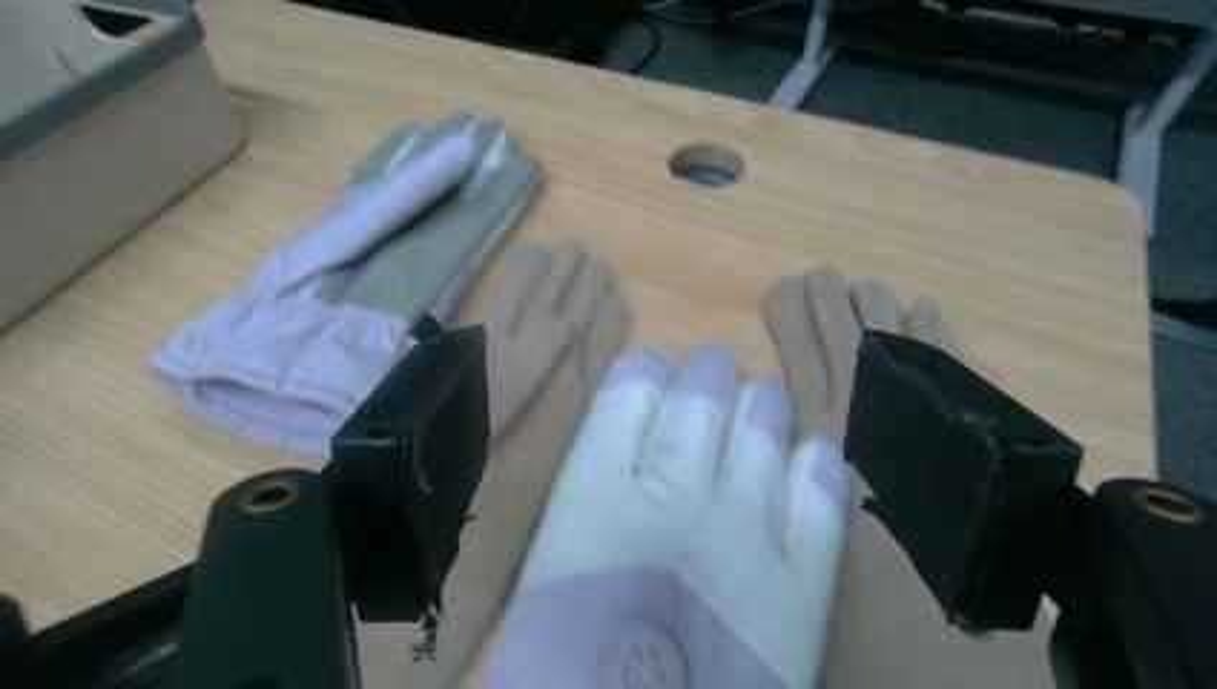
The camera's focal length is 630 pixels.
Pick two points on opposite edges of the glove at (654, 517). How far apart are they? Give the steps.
Physical span ~ 10.8 cm
Edges: (546, 516), (841, 519)
Apparent span = sqrt((841 - 546)**2 + (519 - 516)**2) = 295 px
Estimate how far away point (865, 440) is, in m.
0.093
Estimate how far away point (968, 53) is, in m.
1.637
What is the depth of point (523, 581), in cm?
21.8
